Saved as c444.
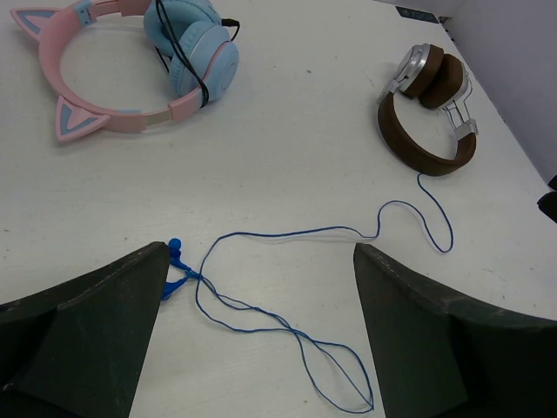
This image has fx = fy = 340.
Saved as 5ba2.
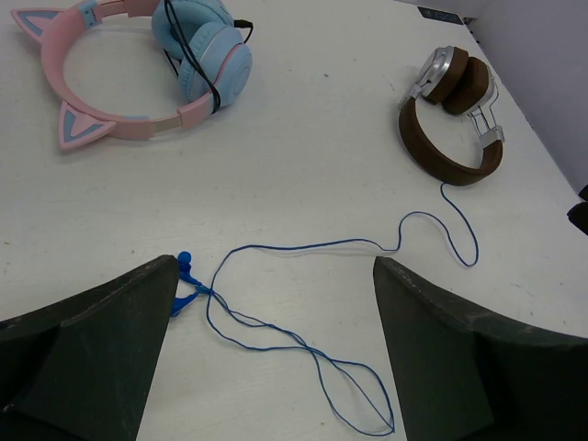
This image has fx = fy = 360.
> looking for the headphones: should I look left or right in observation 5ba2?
left
